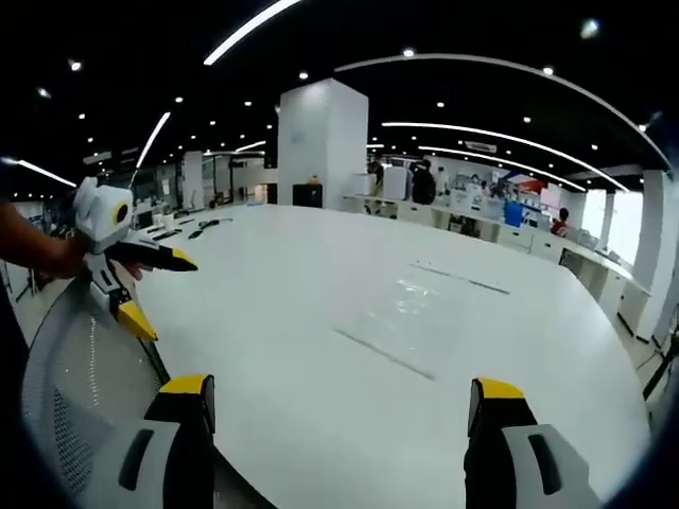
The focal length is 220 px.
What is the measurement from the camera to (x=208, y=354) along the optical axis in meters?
0.258

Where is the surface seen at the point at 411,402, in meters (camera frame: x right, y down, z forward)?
(0.081, 0.146, 0.216)

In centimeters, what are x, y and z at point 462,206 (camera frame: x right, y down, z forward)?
(134.8, -75.2, 214.2)

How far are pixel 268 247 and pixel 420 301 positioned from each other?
48.8cm

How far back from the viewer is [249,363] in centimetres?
25.9

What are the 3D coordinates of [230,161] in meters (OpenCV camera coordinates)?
(-3.227, -3.333, 5.478)

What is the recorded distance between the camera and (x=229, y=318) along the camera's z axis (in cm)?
34.0

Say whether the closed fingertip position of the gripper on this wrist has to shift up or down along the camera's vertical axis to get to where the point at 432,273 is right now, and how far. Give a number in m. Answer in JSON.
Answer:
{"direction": "up", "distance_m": 0.058}

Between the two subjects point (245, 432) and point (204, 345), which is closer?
point (245, 432)

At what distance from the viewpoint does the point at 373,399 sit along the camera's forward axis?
22.2 cm

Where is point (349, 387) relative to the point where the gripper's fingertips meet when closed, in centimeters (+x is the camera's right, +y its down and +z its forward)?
(0.0, 7.6, 11.0)

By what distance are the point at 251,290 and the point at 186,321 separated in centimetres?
15.5

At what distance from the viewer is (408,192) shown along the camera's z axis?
2502 millimetres

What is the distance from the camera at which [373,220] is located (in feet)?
4.097

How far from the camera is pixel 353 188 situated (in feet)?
9.186

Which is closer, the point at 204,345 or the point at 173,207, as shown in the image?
the point at 204,345

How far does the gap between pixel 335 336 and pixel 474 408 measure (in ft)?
0.853

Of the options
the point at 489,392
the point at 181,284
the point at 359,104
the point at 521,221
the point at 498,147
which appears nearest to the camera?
the point at 489,392

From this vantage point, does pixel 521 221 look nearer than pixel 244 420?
No

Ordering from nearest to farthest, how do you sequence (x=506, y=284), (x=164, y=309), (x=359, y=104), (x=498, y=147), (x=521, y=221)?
(x=164, y=309), (x=506, y=284), (x=521, y=221), (x=359, y=104), (x=498, y=147)

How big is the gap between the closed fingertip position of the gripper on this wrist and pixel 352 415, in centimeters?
11.9

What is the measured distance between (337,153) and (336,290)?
2720 mm

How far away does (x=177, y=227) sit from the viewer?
3.260 ft

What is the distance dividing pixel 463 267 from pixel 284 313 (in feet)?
1.788

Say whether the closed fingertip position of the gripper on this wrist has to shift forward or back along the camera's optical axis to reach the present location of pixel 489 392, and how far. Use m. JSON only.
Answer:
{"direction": "back", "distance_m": 0.055}

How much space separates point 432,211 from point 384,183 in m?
0.650

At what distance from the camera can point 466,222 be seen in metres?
4.185
